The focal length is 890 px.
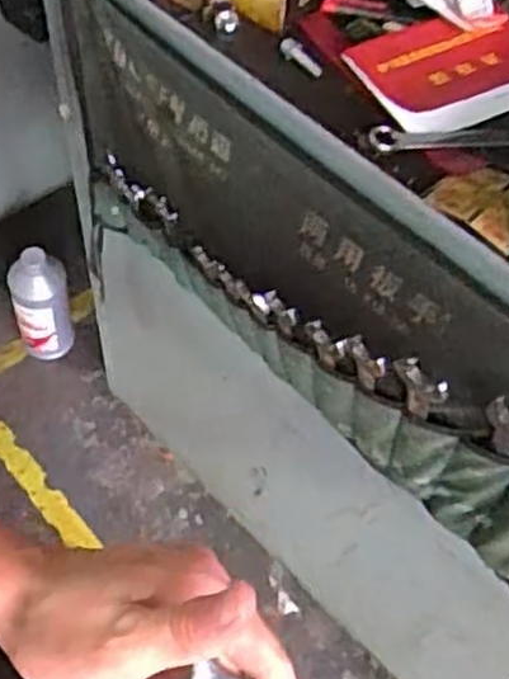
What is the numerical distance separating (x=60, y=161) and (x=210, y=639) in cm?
133.3

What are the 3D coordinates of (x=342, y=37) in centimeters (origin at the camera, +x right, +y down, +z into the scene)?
(6.6, -22.9, 67.9)

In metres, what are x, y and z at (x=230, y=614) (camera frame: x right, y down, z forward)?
(-0.008, 0.092, 0.297)

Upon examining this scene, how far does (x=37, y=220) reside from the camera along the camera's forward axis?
161.7 centimetres

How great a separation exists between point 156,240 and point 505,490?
0.435 meters

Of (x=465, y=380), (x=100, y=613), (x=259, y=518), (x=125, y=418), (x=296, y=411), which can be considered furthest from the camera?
(x=125, y=418)

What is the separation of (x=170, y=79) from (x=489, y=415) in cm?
34.2

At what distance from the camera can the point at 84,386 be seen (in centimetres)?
161.0

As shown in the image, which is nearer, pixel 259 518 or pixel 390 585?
pixel 390 585

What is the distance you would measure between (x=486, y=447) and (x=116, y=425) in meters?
0.979

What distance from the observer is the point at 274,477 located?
1146 millimetres

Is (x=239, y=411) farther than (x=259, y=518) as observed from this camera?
No

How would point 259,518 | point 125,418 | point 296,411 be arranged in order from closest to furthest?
point 296,411 < point 259,518 < point 125,418

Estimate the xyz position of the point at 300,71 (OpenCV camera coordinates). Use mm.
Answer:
(34, -201, 669)

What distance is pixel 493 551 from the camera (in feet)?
2.480

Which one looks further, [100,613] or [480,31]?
[480,31]

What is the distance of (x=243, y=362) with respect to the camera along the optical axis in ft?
3.327

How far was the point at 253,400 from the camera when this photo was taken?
3.420 feet

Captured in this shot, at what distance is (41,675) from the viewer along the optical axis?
0.328 m

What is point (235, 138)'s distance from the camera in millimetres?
666

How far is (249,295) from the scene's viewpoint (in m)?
0.708

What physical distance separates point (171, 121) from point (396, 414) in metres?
0.293

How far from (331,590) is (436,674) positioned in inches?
6.90
